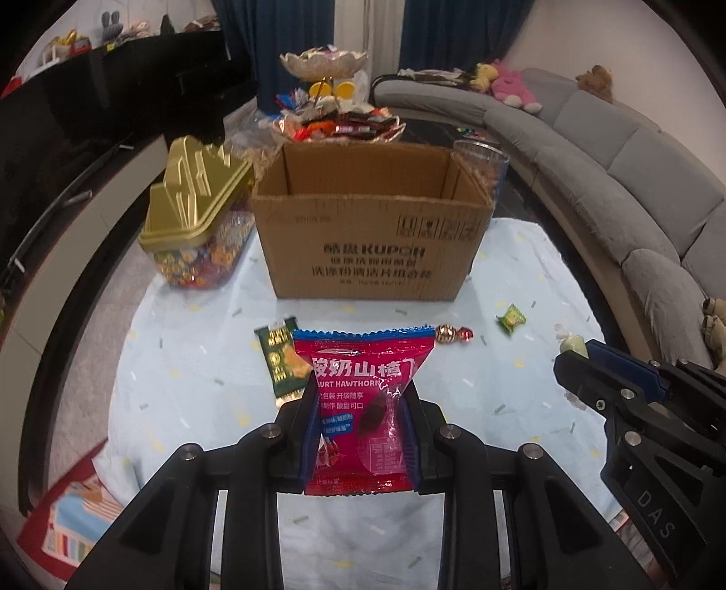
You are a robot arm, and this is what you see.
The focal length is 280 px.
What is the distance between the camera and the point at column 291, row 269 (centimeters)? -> Somewhere near 30.0 centimeters.
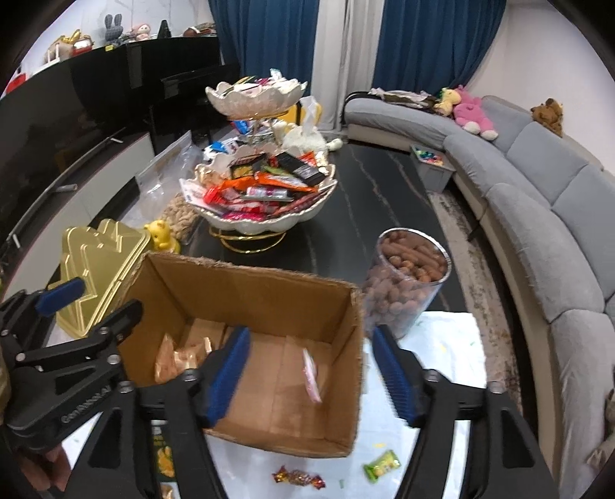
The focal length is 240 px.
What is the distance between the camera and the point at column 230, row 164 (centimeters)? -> Somewhere near 45.4 centimeters.
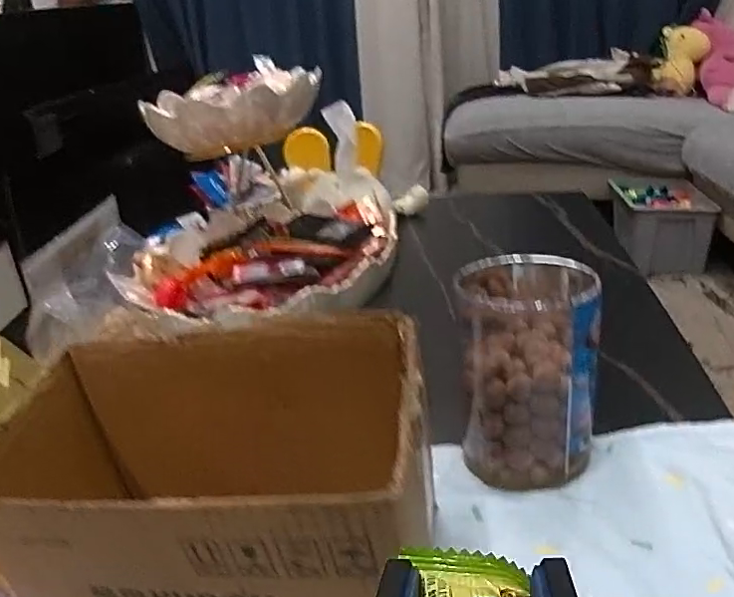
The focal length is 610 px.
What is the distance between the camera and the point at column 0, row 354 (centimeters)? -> Somewhere near 43.3 centimeters.
